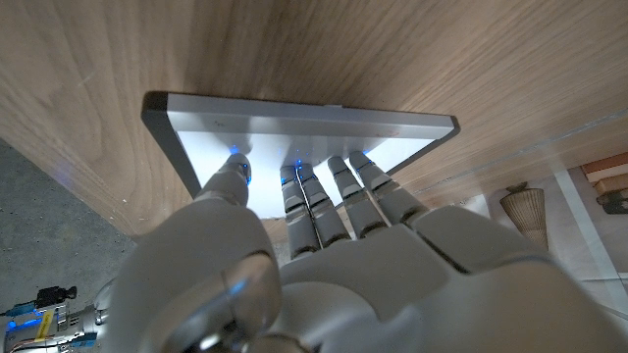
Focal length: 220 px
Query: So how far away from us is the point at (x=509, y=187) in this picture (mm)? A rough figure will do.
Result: Looks like 505 mm.
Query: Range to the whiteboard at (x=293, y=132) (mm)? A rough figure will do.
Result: That's 143 mm.
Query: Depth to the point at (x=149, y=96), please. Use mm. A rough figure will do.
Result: Looks like 116 mm.
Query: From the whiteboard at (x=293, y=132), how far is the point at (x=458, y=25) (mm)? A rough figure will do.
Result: roughly 99 mm
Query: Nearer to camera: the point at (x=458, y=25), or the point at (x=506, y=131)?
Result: That's the point at (x=458, y=25).
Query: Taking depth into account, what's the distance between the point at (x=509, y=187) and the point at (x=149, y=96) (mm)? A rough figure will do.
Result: Around 675 mm, point to point.
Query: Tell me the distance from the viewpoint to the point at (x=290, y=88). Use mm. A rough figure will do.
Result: It's about 126 mm away.
